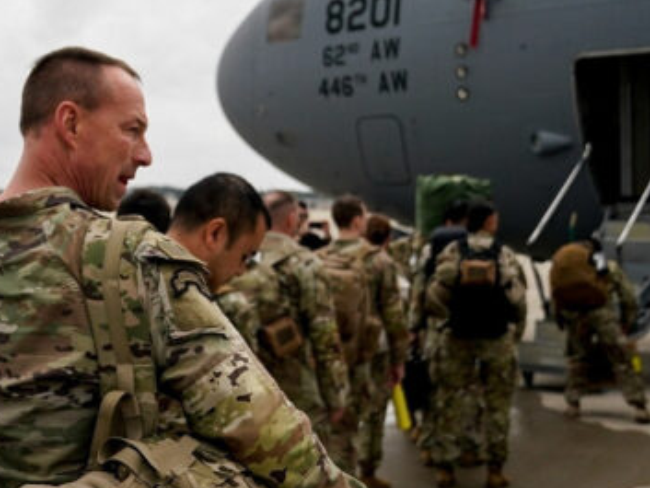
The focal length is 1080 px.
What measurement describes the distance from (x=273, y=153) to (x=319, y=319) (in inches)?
261

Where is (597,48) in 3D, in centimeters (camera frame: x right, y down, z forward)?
(223, -161, 920)

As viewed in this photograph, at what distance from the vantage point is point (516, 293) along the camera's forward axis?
6.33 m

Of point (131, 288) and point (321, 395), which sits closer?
point (131, 288)

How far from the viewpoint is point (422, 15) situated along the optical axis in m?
9.97

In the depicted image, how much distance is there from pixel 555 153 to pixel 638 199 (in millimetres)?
1172

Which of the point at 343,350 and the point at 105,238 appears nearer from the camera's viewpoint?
the point at 105,238

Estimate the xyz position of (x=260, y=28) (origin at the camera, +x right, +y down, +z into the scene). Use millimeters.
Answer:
(-676, -2256, 11308)

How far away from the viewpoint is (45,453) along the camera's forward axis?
1.94 m

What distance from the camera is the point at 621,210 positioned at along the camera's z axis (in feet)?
33.7

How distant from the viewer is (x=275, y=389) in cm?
193

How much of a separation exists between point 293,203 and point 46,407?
3.68 meters

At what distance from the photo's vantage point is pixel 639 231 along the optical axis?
32.8 ft

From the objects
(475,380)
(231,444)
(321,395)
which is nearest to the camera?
(231,444)

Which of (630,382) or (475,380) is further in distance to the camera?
(630,382)

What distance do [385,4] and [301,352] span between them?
579 cm

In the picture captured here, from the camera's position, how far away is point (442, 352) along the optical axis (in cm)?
652

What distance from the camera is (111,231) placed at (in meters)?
1.96

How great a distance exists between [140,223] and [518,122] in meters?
8.09

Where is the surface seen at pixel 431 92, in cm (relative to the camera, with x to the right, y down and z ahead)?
(96, -137, 999)

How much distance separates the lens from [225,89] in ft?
38.9

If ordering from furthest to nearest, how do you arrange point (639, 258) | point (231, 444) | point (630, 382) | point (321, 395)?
point (639, 258) → point (630, 382) → point (321, 395) → point (231, 444)

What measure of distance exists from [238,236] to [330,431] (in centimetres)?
250
